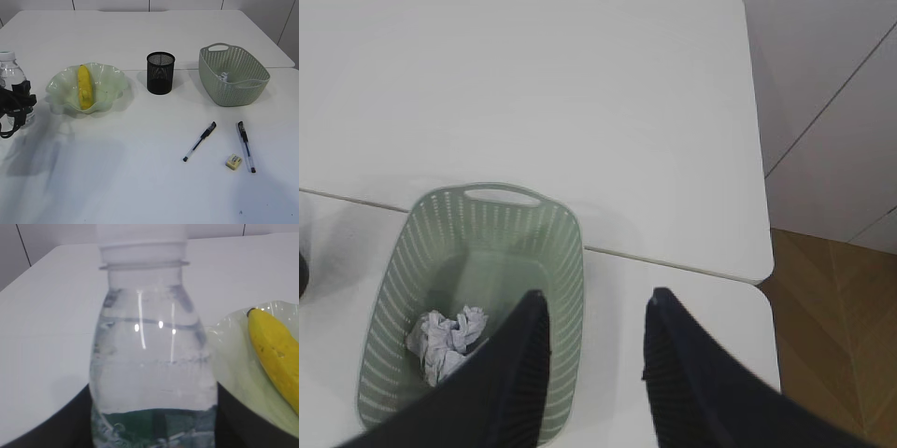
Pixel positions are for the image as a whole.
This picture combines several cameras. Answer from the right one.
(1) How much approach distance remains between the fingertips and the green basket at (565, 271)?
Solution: 275 millimeters
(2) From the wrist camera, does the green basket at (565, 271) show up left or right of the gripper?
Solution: left
